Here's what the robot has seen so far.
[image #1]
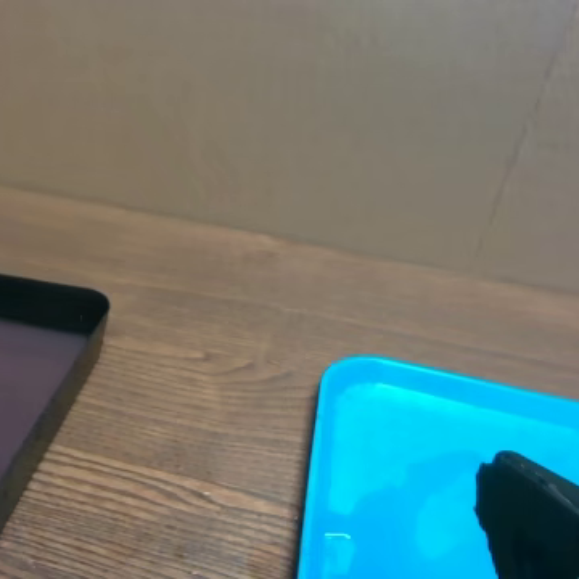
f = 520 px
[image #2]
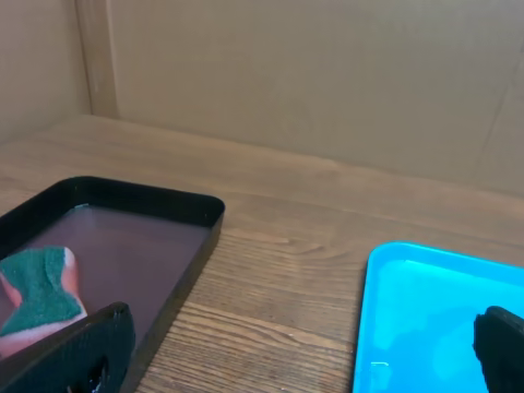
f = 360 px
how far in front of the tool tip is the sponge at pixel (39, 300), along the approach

Around 12.6 centimeters.

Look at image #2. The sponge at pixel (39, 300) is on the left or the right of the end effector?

Left.

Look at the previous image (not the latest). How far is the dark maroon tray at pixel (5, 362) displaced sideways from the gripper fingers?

Left 15.6 centimeters.

